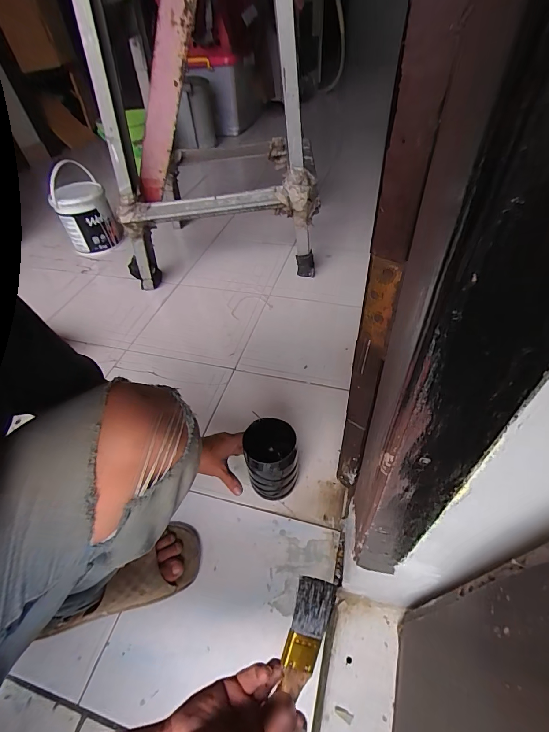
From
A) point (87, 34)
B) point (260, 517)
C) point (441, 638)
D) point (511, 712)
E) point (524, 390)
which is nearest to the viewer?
point (524, 390)

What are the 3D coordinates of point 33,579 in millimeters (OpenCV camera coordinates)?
(-216, 192, 308)

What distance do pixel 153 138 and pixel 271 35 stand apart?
4.554 ft

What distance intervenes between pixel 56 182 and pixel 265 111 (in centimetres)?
162.9

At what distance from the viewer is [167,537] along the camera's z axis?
55.2 centimetres

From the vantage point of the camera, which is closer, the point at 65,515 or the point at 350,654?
the point at 65,515

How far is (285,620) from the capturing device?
1.602 feet

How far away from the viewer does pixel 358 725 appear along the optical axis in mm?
430

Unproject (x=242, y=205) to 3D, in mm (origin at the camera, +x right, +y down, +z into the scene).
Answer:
(-81, -413, 885)

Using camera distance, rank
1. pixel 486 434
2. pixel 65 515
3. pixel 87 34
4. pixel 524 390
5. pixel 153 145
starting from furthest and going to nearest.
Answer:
pixel 153 145 → pixel 87 34 → pixel 65 515 → pixel 486 434 → pixel 524 390

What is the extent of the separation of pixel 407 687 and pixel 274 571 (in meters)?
0.214

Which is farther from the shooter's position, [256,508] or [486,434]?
[256,508]

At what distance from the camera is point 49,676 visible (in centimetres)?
47.7

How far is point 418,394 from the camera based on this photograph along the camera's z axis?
0.175 metres

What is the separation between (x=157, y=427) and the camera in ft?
0.978

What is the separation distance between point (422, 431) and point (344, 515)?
0.443 metres

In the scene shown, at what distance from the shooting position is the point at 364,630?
0.493 meters

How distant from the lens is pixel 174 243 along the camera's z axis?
1363 mm

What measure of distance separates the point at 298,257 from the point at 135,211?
1.493ft

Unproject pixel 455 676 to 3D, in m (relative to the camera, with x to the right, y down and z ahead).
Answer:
(0.223, 0.381, 0.422)

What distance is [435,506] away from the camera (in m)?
0.258

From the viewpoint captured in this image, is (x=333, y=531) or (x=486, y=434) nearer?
(x=486, y=434)

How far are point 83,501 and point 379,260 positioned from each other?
1.032ft
